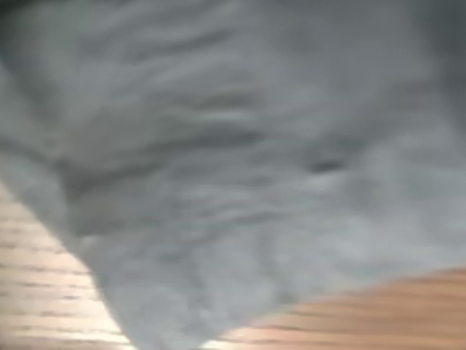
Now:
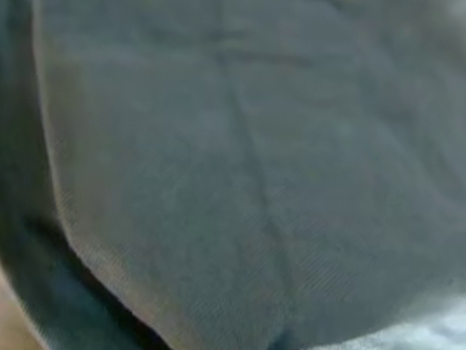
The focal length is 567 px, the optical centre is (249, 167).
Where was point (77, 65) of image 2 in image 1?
out of view
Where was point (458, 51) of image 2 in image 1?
out of view
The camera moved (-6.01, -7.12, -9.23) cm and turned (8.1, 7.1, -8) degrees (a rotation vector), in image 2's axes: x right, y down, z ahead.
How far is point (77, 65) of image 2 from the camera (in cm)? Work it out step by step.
Same point in image 1: out of view, so can't triangulate
Estimated depth ≈ 14.9 cm
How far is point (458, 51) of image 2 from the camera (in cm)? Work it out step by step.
Same point in image 1: out of view, so can't triangulate
Estimated depth ≈ 17.4 cm
